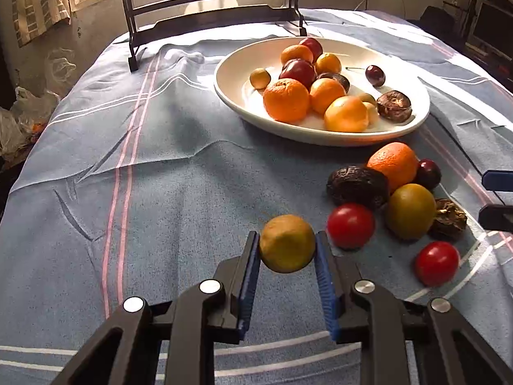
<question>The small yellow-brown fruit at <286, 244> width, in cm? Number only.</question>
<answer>2.5</answer>
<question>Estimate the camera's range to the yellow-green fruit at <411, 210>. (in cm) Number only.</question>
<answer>15.4</answer>
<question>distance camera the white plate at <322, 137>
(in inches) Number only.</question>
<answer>7.7</answer>
